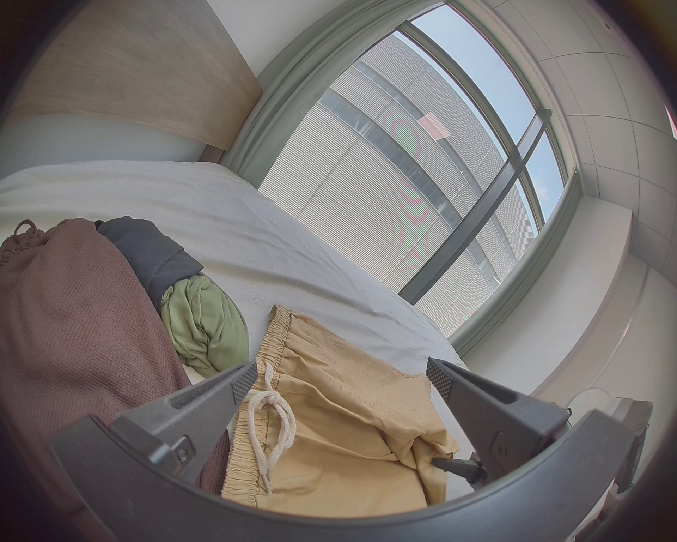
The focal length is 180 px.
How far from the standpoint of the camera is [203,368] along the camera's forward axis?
0.15m

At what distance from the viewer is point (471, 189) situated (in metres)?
1.20

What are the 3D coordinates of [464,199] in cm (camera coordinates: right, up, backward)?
(101.6, 57.7, -123.2)

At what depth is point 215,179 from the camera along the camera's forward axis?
0.59 metres

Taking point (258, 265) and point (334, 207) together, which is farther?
point (334, 207)

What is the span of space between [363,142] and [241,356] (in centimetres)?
125.5

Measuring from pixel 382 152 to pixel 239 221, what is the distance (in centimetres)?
101.2

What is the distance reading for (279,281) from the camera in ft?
1.27

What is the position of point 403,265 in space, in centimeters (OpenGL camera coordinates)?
(51.9, 4.8, -141.0)

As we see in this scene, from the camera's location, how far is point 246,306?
0.886ft

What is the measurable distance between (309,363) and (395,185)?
48.74 inches

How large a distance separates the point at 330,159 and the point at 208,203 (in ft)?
2.78

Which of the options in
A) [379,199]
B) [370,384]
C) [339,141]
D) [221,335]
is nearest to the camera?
[221,335]

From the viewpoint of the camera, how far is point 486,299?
149.7cm

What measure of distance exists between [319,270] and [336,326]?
25.0 centimetres

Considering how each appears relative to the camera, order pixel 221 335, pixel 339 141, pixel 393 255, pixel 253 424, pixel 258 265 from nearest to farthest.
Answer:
pixel 253 424, pixel 221 335, pixel 258 265, pixel 339 141, pixel 393 255

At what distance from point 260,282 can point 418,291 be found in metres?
1.30

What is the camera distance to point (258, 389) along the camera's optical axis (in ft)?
0.50

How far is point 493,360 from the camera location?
1.40m

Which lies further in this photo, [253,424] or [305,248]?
[305,248]

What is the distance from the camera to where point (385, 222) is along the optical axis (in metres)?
1.24

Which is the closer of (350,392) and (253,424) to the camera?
(253,424)

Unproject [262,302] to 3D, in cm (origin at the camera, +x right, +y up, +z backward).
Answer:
(-13.2, -5.4, -30.4)
